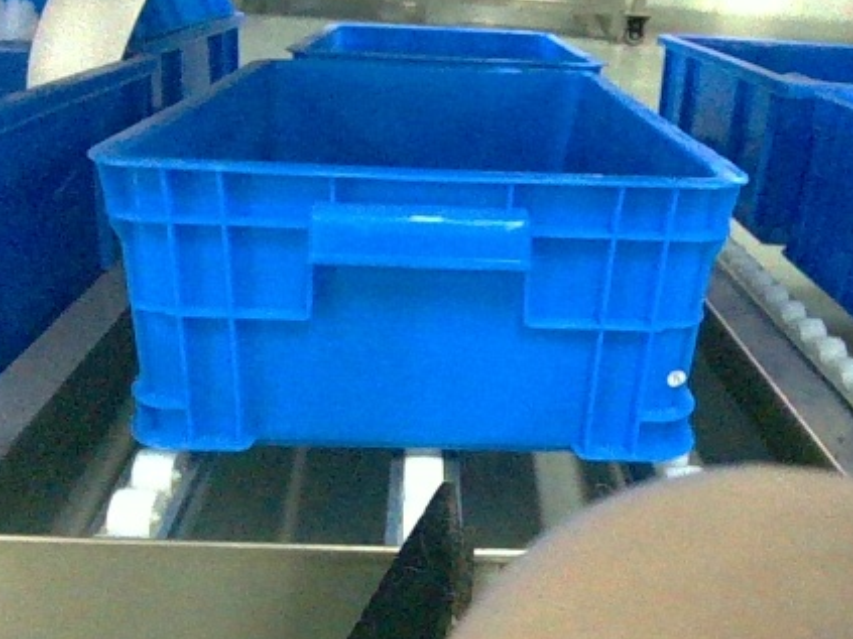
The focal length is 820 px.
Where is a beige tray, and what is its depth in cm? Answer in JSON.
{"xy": [765, 629], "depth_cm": 6.1}
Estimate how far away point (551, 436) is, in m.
0.44
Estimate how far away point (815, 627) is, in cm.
6.1
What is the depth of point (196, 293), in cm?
39.5
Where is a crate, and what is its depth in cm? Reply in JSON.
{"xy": [412, 248], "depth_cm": 37.1}
